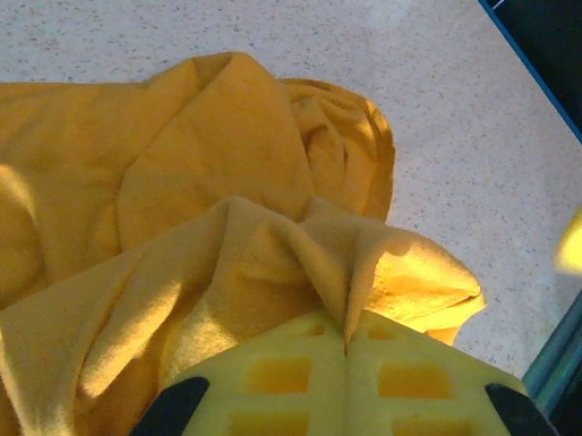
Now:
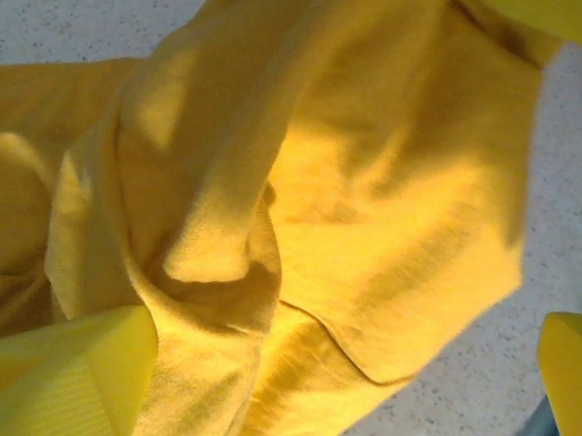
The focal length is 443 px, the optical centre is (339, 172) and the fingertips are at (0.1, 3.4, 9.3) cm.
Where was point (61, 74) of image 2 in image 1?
[48, 96]
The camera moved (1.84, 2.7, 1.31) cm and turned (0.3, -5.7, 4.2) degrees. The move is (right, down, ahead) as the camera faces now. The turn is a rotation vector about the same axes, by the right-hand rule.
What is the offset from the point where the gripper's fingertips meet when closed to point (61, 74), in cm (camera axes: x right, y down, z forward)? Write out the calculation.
Same point in image 1: (48, 96)
Lens distortion: small
Without the rotation = (48, 96) rotated by (-0.3, 5.7, -4.2) degrees = (103, 121)
Parallax in y = 121 - 74 = 47 px
Pixels from centre = 121 - 172 = -51 px
Depth = (focal length · move down - pixels from centre · move ahead) / parallax = (443 · 2.7 - (-51) · 1.31) / 47 = (1196.1 - (-66.81)) / 47 = 1262.91 / 47 = 26.9 cm
Right of the camera ≈ -17.1 cm
Down from the camera ≈ -6.1 cm
Offset = (right, down, depth) - fingertips = (-17.1, -6.1, 26.9) - (0.1, 3.4, 9.3) = (-17.2, -9.5, 17.6) cm
Between the fingers? no
